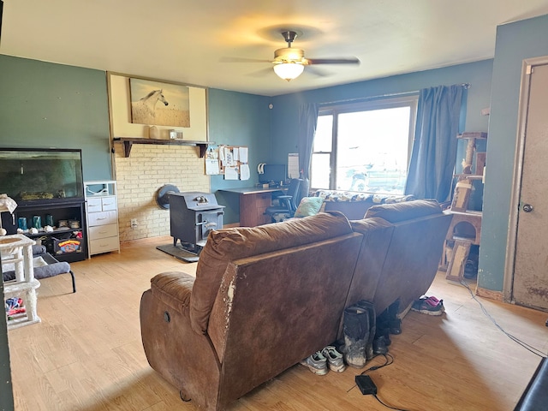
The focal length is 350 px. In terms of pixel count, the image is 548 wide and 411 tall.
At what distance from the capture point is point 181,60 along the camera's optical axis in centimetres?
415

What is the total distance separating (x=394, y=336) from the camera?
102 inches

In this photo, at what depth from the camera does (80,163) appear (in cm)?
433

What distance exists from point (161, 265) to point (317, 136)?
3.36 metres

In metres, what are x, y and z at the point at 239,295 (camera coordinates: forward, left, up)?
(1.51, 0.15, -0.39)

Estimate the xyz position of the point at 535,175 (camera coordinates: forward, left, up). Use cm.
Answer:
(297, -220, 26)

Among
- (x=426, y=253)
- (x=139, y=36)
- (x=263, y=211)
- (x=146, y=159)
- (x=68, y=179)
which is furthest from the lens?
(x=263, y=211)

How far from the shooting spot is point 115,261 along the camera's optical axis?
4.43m

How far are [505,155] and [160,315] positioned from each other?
10.2 ft

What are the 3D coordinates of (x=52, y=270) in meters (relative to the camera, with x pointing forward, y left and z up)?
(3.20, 2.00, -0.58)

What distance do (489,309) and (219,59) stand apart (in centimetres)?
376

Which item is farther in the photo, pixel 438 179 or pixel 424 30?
pixel 438 179

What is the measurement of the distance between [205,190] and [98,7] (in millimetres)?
3498

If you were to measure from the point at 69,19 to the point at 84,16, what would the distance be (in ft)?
0.51

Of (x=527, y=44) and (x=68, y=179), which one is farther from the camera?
(x=68, y=179)

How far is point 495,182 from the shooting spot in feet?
10.5

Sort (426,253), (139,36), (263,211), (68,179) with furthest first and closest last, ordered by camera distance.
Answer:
(263,211) > (68,179) > (139,36) > (426,253)

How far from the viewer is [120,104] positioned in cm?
487

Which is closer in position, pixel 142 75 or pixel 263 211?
pixel 142 75

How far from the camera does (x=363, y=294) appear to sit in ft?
7.52

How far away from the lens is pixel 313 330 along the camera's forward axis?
205 centimetres

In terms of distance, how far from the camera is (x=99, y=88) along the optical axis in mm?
4656

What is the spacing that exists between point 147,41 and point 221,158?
9.07 ft
